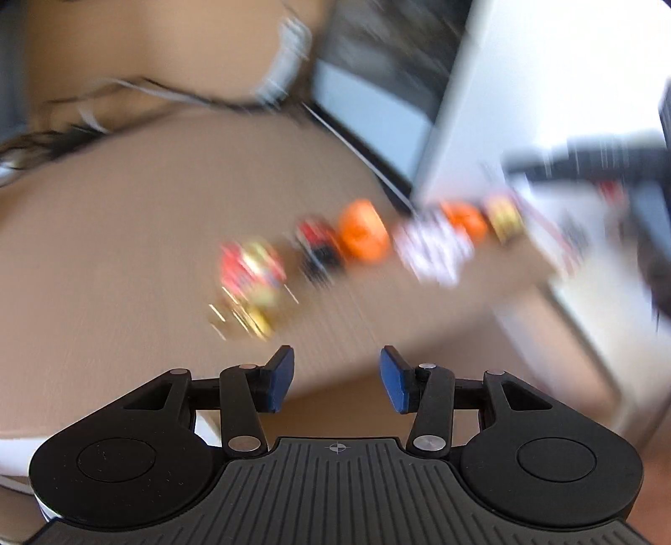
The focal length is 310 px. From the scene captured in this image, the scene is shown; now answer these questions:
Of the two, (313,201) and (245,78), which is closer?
(313,201)

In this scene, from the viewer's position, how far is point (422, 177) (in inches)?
12.09

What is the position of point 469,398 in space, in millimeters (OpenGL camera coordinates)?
(41, -37, -88)

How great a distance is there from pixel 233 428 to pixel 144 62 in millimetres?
595

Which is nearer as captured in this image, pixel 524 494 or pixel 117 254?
pixel 524 494

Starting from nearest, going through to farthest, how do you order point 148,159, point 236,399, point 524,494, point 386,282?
1. point 524,494
2. point 236,399
3. point 386,282
4. point 148,159

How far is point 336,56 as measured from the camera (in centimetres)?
33.4

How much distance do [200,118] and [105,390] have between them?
1.562ft

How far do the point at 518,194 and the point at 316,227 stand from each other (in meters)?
0.298

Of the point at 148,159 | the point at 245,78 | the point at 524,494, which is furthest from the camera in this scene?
the point at 245,78

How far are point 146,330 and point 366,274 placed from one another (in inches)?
7.19

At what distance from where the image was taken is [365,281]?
0.266 metres

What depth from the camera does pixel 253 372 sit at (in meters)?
0.098

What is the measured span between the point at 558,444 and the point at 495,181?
39.0 cm

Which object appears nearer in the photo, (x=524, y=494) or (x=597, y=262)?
(x=524, y=494)

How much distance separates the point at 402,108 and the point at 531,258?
0.789 feet

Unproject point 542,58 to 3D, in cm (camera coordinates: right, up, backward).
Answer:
(24.7, 26.9, -25.0)

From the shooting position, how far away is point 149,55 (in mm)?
362

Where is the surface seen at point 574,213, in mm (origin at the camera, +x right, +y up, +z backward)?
(299, 85, -313)

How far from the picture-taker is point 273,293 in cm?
22.0

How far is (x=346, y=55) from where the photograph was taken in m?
0.312

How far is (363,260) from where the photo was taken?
0.280 meters

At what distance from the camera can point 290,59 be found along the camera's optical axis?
0.466m
